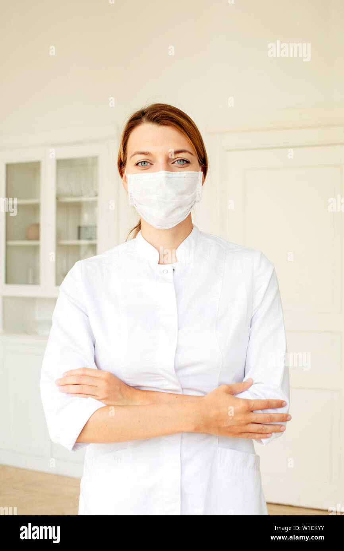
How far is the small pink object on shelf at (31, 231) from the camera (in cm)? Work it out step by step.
Edge pixels: (34, 223), (34, 240)
Physical size ≈ 13.0 cm
Apparent size = 240 − 223 = 17 px
Focal length ≈ 460 px
Depth = focal length × physical size ÷ apparent size = 460 × 13.0 ÷ 17 = 351.8 cm
